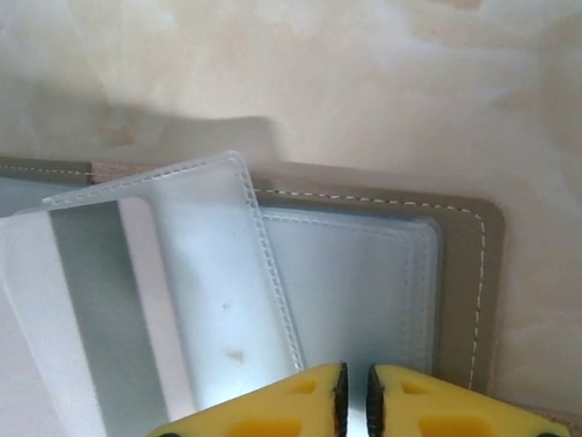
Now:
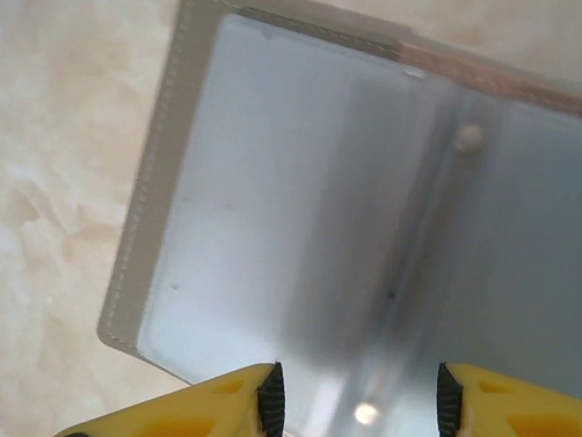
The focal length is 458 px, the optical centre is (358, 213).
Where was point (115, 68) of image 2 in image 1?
out of view
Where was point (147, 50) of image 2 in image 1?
out of view
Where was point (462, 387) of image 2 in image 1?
on the gripper
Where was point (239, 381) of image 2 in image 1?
on the gripper
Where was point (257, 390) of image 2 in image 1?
on the gripper
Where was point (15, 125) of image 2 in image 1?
out of view
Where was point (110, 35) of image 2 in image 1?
out of view
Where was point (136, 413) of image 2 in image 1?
on the gripper
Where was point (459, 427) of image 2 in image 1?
on the gripper
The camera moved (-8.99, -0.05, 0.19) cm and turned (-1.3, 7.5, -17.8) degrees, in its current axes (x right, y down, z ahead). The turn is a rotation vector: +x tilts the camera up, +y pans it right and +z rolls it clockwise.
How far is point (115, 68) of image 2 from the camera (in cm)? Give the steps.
Match in image 1: out of view, so can't triangulate
Estimated depth ≈ 13.1 cm
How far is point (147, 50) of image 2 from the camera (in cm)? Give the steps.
Match in image 1: out of view, so can't triangulate
Estimated depth ≈ 12.8 cm
